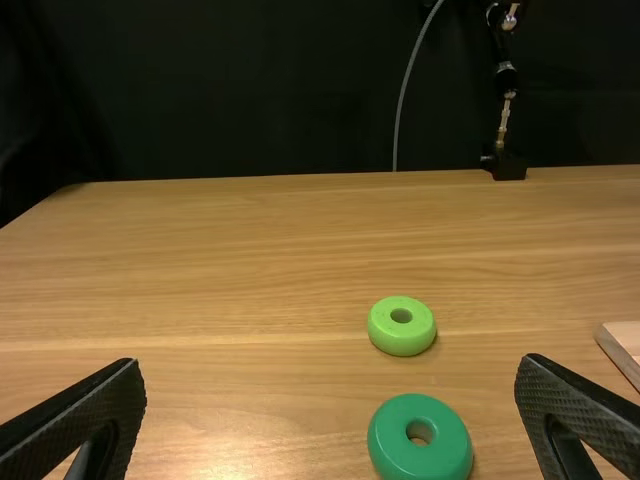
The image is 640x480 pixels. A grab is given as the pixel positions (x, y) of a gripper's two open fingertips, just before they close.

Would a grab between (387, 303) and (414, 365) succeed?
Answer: Yes

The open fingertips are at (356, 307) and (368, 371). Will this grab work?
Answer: No

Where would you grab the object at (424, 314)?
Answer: [[354, 325], [448, 337]]

